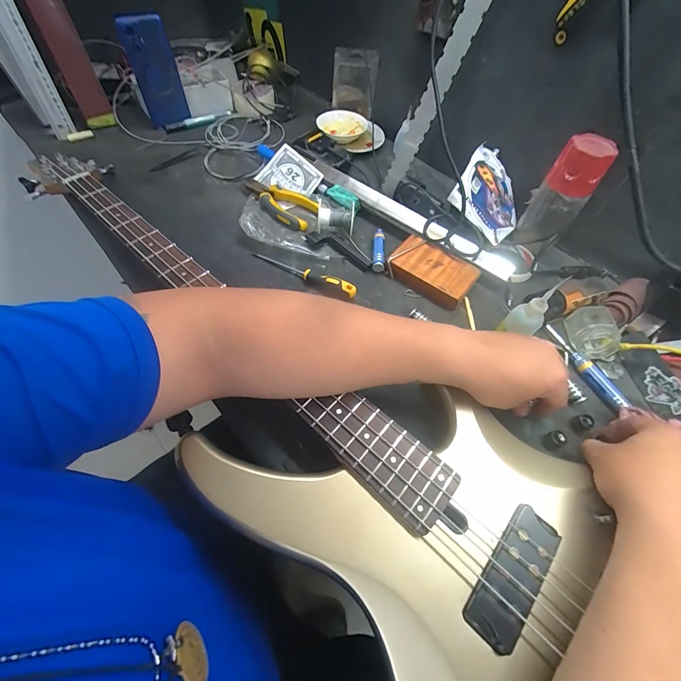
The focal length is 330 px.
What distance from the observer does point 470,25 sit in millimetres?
452

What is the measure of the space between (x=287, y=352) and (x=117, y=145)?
2.193 feet

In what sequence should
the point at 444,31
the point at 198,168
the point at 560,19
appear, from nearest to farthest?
1. the point at 560,19
2. the point at 444,31
3. the point at 198,168

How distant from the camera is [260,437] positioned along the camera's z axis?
14.74 inches

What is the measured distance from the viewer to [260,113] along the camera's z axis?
2.363ft

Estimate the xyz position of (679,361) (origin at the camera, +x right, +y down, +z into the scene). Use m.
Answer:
(0.429, 0.026, 0.417)

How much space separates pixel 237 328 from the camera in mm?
274

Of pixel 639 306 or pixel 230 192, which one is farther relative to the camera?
pixel 230 192

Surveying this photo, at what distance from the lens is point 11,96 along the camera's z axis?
657 millimetres

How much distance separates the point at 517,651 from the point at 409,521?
0.111m

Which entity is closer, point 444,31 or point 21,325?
point 21,325

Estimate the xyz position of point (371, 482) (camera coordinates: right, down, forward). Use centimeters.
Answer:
(2.8, 12.8, 29.6)

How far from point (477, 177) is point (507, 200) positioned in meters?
0.081

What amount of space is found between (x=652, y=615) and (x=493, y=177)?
0.553m

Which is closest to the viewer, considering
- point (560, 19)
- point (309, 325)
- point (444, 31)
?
point (309, 325)

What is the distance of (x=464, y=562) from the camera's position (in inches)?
10.88

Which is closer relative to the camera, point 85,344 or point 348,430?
point 85,344

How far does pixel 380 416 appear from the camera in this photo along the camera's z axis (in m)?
0.329

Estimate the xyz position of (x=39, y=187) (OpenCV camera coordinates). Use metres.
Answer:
(-0.478, -0.243, 0.521)

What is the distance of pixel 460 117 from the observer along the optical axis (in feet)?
1.848

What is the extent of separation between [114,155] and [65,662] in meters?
0.759

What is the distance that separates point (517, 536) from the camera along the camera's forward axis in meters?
0.281

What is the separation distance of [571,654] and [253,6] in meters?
1.207
